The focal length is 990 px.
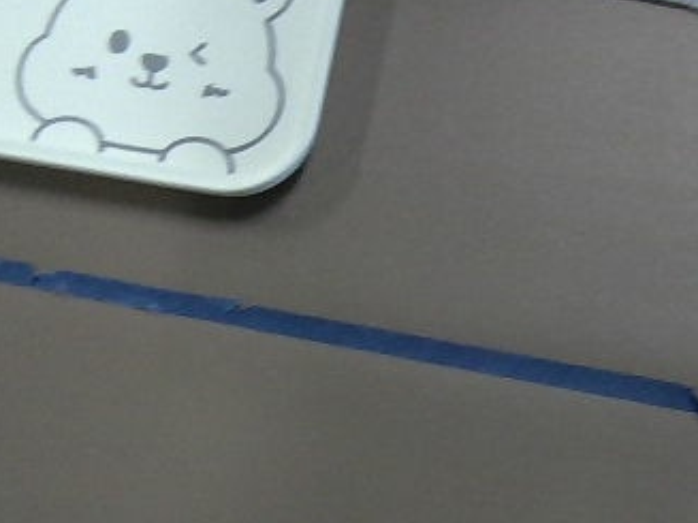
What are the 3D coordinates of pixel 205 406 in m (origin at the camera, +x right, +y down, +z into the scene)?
(-0.055, 0.056, 0.383)

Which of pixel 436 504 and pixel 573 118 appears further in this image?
pixel 573 118

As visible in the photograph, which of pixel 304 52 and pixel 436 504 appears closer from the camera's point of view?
pixel 436 504

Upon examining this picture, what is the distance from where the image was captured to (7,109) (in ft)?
1.404

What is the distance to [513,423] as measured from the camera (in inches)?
14.27

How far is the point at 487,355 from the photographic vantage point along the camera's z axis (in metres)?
0.371

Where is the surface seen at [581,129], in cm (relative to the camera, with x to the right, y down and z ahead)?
(9.1, -5.2, 38.8)

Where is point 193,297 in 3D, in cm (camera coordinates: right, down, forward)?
(-6.1, 1.5, 39.5)

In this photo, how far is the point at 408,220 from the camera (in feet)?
1.277

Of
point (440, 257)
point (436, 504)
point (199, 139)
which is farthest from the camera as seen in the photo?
point (199, 139)

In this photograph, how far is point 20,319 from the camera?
0.405 metres

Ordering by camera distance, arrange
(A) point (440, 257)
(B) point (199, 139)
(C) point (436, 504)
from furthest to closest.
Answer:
1. (B) point (199, 139)
2. (A) point (440, 257)
3. (C) point (436, 504)

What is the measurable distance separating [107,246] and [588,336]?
0.193 meters

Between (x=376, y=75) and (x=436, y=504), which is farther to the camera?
(x=376, y=75)

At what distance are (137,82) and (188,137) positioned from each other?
0.110 feet

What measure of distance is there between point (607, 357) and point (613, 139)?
86 millimetres

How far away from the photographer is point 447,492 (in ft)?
1.181

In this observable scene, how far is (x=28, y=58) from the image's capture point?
43.3 cm

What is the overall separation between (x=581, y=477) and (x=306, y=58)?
0.657 feet

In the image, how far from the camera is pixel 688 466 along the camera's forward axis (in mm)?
348

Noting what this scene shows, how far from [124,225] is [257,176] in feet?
0.193

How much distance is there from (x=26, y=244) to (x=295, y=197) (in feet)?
0.363

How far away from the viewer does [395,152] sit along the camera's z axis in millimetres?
397
